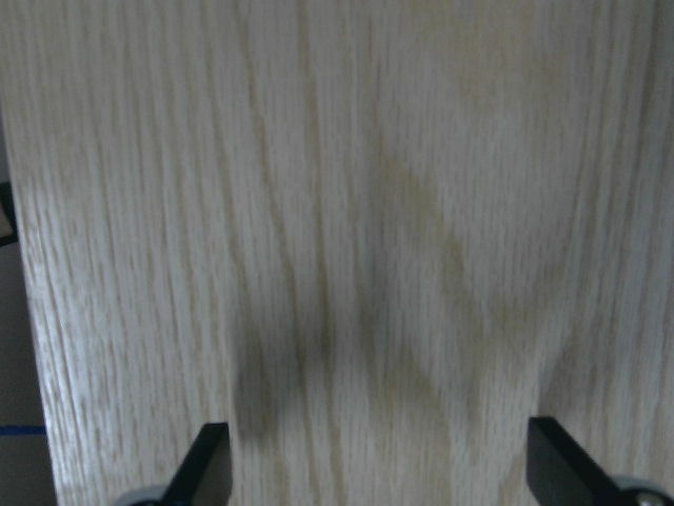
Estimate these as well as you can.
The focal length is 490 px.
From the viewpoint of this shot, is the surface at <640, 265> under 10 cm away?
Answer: No
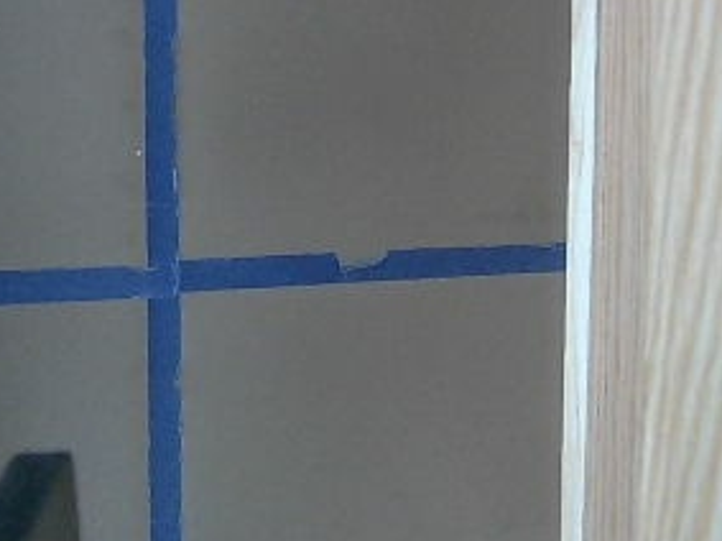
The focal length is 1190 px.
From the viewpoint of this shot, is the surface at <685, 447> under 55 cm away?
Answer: Yes
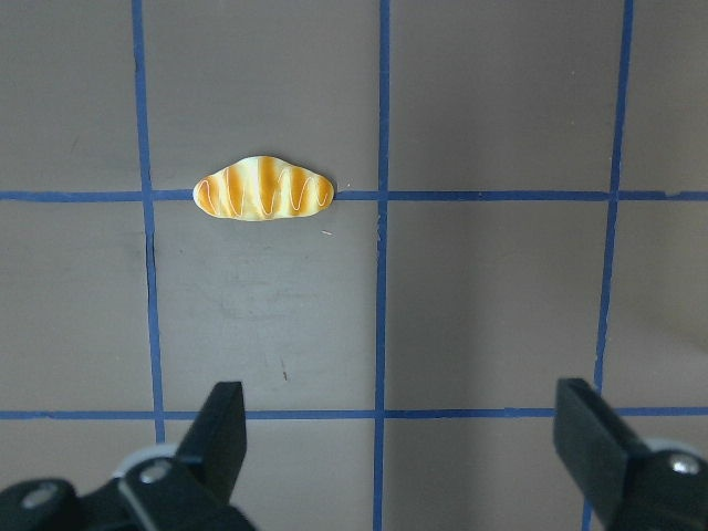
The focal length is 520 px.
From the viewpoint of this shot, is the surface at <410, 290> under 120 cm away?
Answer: Yes
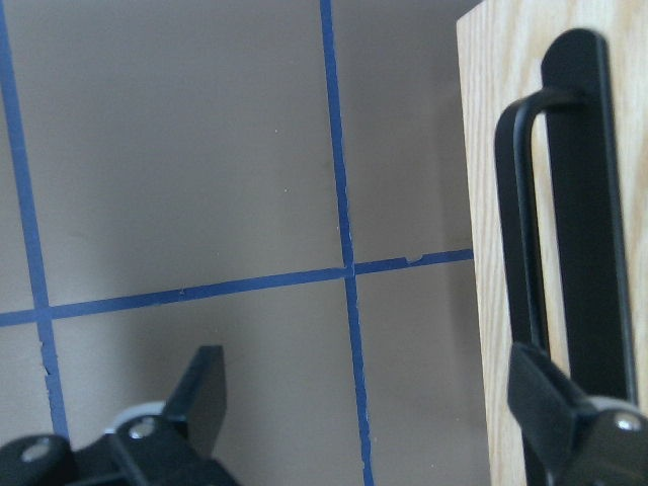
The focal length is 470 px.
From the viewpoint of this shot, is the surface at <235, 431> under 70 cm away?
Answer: Yes
